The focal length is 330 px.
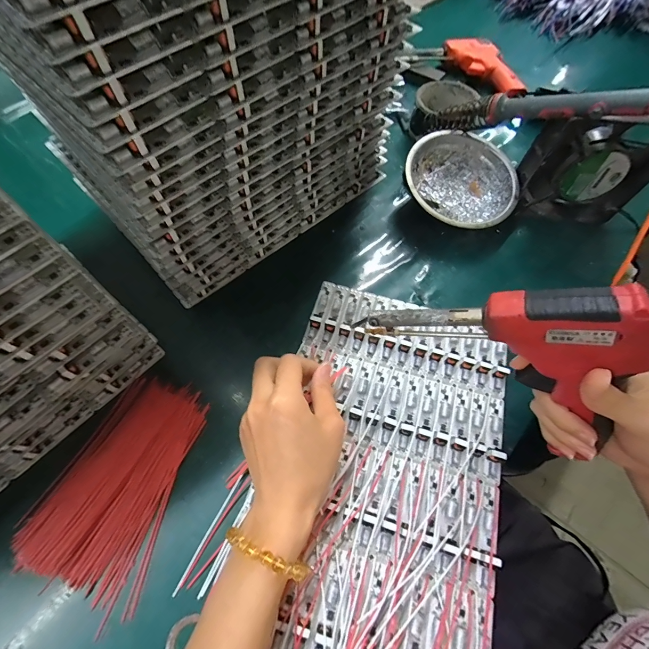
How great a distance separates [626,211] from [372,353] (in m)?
0.347

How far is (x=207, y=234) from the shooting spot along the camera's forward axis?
11.85 inches

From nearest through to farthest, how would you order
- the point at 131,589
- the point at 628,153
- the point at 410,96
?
the point at 131,589
the point at 628,153
the point at 410,96

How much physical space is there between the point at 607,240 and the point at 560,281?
87 millimetres

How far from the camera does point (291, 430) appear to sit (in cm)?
22.1

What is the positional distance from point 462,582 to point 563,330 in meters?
0.198

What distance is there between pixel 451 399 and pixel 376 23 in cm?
33.1

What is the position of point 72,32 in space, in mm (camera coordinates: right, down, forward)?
(-115, -134, 152)

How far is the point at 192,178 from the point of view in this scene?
252 mm

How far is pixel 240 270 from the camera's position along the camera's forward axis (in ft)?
1.204

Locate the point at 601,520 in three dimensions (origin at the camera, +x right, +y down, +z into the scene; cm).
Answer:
(37.2, 26.3, 44.6)

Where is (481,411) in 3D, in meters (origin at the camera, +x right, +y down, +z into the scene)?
(0.143, 0.079, 0.301)

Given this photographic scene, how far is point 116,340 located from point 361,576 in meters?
0.262

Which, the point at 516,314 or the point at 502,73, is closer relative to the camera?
the point at 516,314

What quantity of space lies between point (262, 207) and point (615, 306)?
287 mm

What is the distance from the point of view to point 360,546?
255mm

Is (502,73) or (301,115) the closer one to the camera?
(301,115)

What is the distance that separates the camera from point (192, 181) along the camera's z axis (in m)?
0.254

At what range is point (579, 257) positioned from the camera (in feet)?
1.274

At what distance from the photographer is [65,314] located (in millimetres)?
218

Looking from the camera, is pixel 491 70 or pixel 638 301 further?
pixel 491 70

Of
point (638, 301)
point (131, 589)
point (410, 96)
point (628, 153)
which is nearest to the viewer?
point (638, 301)

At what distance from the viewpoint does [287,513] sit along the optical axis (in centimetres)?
21.0
